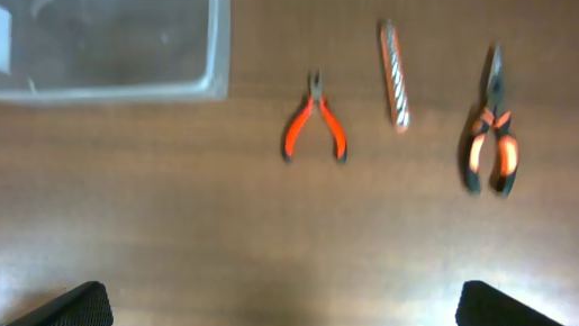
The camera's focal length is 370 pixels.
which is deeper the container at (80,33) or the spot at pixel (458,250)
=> The container at (80,33)
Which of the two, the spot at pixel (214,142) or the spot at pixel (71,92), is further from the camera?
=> The spot at pixel (214,142)
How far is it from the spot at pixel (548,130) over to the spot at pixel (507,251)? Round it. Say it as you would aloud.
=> Fourteen centimetres
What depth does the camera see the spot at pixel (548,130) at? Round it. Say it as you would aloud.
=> Forty-one centimetres
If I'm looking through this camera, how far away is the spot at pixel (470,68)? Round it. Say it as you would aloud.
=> Forty-three centimetres
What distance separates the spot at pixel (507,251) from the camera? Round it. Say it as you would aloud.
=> Forty-one centimetres
